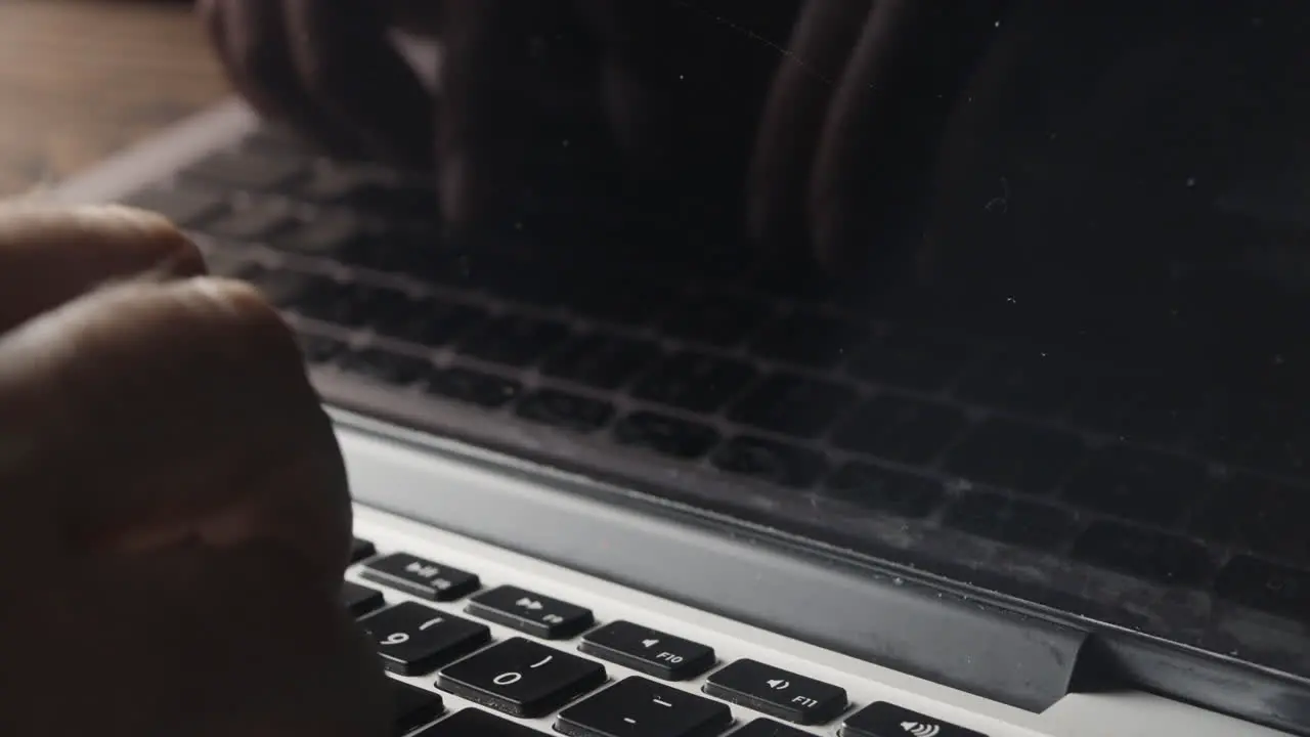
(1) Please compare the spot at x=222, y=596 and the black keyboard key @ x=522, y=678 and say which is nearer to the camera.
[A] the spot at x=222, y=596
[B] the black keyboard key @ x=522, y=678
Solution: A
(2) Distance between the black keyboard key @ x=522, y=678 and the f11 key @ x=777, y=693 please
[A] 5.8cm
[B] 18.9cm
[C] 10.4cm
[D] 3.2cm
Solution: D
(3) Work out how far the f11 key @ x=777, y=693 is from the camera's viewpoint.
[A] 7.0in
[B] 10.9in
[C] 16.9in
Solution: B
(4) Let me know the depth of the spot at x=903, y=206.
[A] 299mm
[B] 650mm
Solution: A
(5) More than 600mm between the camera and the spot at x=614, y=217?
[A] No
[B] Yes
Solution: A
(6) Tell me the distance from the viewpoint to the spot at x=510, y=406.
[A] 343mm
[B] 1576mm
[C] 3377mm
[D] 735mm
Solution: A
